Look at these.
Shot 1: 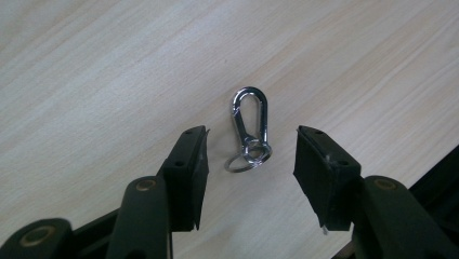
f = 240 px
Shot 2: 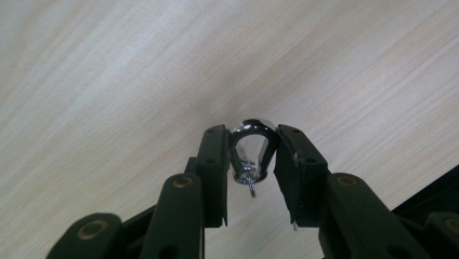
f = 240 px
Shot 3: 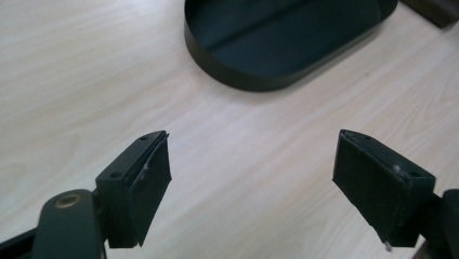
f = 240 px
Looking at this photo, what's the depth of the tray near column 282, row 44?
27.2 cm
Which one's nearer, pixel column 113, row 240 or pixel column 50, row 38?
pixel column 113, row 240
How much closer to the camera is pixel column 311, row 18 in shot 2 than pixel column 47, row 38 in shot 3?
9.4 cm
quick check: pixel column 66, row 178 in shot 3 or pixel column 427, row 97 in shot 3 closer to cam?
pixel column 66, row 178 in shot 3
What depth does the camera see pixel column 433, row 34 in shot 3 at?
32.9 cm
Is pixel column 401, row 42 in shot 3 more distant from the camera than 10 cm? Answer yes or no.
yes
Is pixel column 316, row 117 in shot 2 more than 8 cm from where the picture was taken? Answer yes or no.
yes
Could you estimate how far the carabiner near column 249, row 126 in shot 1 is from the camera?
15.3 cm
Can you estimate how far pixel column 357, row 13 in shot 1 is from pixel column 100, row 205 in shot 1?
20.9 cm
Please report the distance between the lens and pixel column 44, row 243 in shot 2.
15.6 cm
